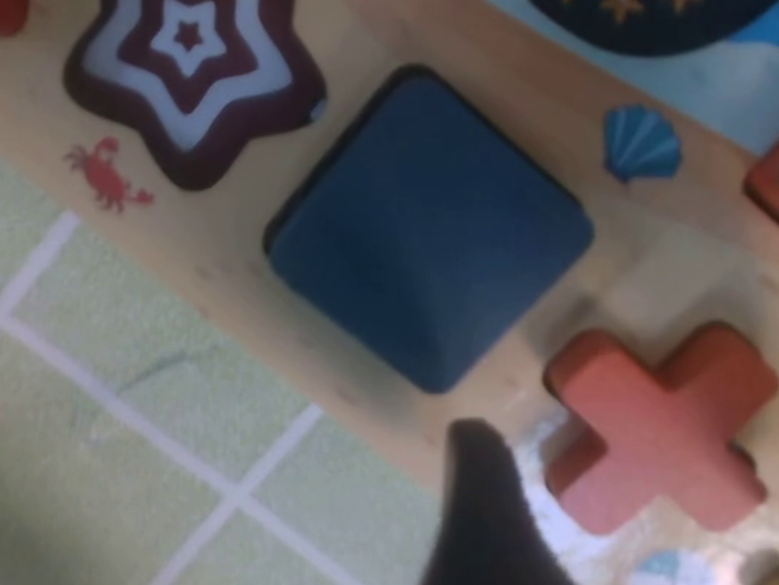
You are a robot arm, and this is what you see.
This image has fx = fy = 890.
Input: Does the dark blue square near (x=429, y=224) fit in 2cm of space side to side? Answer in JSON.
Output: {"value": false}
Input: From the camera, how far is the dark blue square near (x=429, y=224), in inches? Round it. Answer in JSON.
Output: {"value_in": 5}
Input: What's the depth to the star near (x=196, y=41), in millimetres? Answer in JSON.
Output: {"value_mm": 132}
